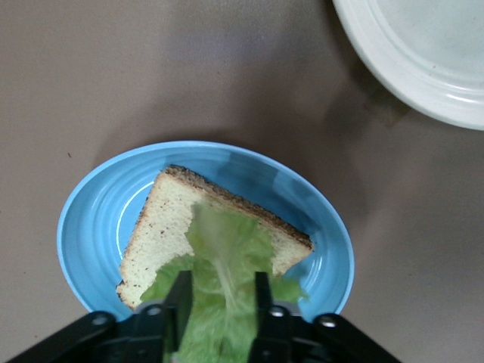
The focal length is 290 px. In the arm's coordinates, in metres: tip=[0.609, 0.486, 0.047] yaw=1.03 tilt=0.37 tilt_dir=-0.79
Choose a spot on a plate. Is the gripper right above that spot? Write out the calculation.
Plate: at (101, 209)
Spot straight below the gripper: (224, 287)
Error right in the image ≈ -0.088 m
Error up in the image ≈ 0.023 m
Image right, in the arm's axes = (cos(yaw), sin(yaw)) = (cos(1.03), sin(1.03)) = (0.515, 0.857)
Image up, in the arm's axes = (-sin(yaw), cos(yaw)) = (-0.857, 0.515)
Move = error right × image right + error up × image up = -0.088 × (0.515, 0.857) + 0.023 × (-0.857, 0.515) = (-0.065, -0.064) m
New position = tip + move = (0.609, 0.486) + (-0.065, -0.064) = (0.544, 0.422) m
Distance to move = √((-0.065)² + (-0.064)²) = 0.091 m
Lined up (within 0.02 m)? 0.091 ≥ 0.02, so no
